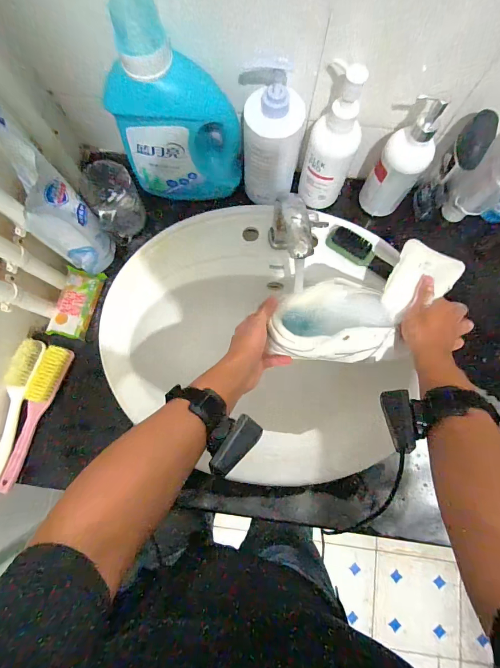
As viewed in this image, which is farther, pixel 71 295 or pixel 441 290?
pixel 71 295

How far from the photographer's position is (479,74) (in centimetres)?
43.4

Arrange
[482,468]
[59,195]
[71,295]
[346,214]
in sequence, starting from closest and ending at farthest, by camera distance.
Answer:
[482,468]
[59,195]
[71,295]
[346,214]

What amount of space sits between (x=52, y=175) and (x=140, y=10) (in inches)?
8.16

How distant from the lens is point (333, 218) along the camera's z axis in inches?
22.41

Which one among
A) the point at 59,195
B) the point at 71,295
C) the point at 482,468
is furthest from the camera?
the point at 71,295

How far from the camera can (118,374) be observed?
518 mm

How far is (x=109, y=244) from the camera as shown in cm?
53.9

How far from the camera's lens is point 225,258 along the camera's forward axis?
1.904ft

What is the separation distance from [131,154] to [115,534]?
492 millimetres

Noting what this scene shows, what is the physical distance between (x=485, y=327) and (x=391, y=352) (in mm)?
210

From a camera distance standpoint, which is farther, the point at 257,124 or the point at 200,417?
the point at 257,124

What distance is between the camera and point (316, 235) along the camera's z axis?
566mm

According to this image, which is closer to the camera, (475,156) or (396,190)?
(475,156)

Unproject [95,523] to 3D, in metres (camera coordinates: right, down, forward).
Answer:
(-0.121, 0.148, 0.255)

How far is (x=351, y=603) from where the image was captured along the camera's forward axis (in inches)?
45.22

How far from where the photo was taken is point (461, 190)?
1.756 feet

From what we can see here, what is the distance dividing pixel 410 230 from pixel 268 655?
0.640m

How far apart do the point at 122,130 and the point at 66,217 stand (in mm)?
143

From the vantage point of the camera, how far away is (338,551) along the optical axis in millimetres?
1202

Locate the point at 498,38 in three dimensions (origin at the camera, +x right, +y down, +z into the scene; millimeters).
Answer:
(309, -368, 423)

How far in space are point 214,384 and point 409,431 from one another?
23.1 centimetres

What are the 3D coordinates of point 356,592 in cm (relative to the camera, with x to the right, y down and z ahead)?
(37.6, 91.0, 116.2)
